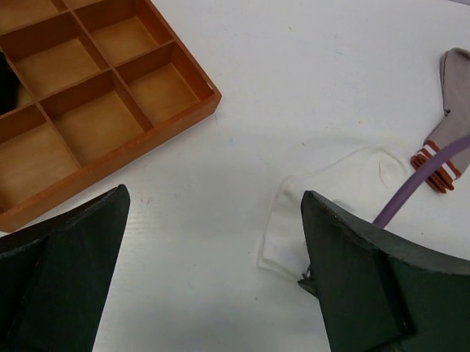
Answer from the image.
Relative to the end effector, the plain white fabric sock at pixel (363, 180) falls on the right.
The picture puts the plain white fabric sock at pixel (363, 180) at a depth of 44.6 cm.
